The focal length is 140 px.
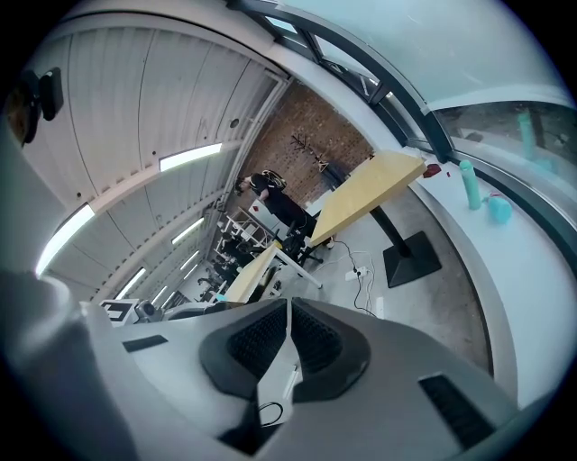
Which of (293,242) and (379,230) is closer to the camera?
(379,230)

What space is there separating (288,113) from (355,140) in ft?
4.991

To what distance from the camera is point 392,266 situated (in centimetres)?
89.8

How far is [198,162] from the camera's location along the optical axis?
2.396 m

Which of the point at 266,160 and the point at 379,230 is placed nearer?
the point at 379,230

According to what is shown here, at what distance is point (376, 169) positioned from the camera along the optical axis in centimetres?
62.7

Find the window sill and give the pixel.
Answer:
(505, 262)

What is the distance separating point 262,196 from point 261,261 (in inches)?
36.43

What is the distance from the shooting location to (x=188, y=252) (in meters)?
4.838

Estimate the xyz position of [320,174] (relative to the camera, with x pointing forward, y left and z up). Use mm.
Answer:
(2949, -719, 1296)

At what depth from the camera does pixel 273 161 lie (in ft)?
10.292

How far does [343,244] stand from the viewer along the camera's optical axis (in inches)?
68.43

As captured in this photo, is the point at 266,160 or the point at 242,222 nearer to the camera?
the point at 266,160

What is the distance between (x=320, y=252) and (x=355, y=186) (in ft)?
4.850

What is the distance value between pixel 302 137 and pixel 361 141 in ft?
4.009

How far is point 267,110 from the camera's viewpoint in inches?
86.75

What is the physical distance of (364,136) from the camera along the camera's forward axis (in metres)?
2.040

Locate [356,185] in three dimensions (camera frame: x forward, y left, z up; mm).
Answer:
(729, -395, 268)
